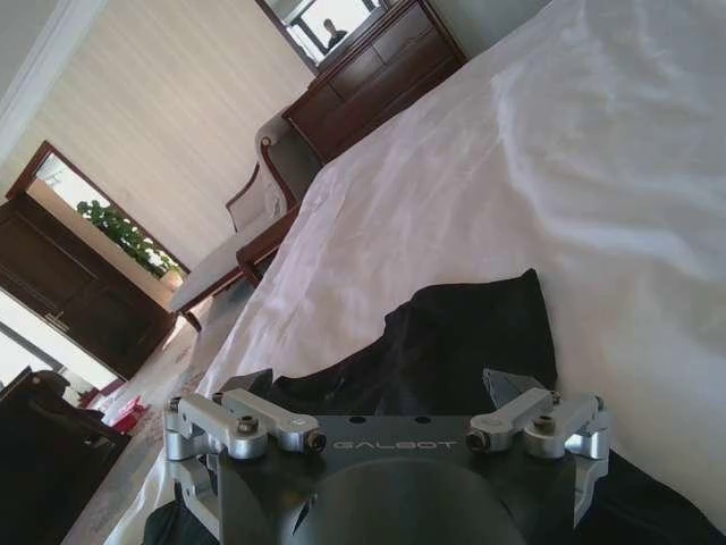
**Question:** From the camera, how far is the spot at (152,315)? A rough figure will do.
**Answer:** 192 inches

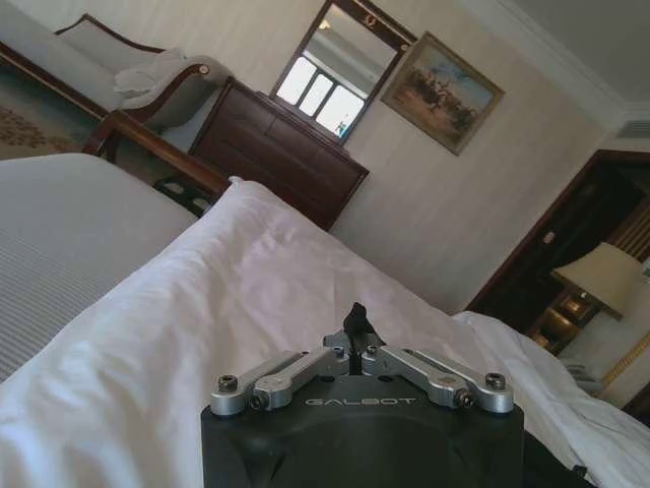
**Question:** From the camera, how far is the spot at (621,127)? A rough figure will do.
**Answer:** 126 inches

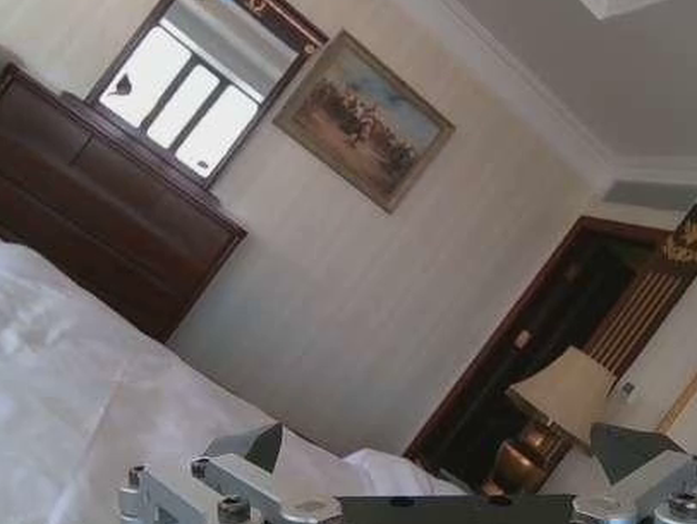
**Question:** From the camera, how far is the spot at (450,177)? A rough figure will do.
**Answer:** 147 inches

